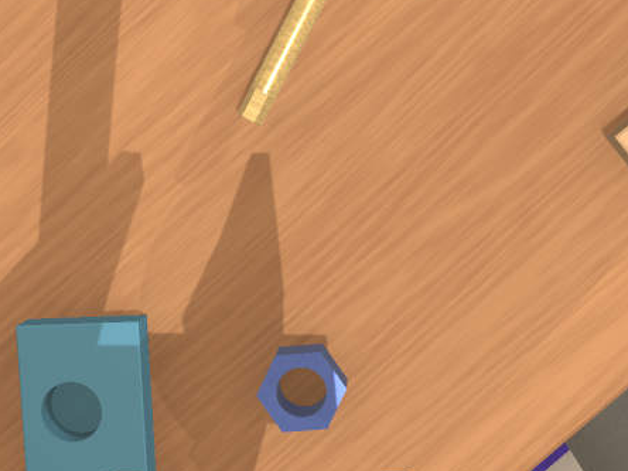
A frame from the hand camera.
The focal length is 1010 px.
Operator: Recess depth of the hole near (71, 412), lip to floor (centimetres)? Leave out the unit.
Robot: 1.1
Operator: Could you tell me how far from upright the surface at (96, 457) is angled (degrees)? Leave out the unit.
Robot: 90
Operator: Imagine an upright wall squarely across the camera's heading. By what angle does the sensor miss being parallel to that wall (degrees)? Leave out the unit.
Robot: 84
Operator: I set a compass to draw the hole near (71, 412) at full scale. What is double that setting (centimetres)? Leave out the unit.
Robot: 2.0
